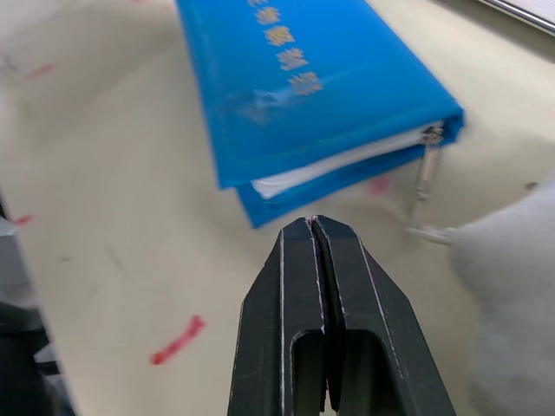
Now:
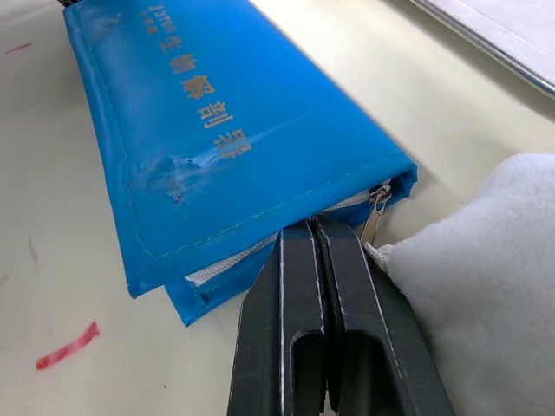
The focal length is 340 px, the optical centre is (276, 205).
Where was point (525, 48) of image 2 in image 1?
out of view
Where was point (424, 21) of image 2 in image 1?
out of view
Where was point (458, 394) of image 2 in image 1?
on the gripper
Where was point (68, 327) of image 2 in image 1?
[172, 323]
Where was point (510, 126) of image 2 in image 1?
out of view
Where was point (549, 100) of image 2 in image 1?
out of view
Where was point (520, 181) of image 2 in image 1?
out of view
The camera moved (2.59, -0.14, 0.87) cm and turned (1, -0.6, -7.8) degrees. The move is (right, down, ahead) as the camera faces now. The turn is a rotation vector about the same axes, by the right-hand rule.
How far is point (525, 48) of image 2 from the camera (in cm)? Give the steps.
Match in image 1: out of view, so can't triangulate
Depth by eye: about 12.7 cm
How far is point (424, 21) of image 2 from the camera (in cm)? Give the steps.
Match in image 1: out of view, so can't triangulate
Depth by eye: about 15.1 cm
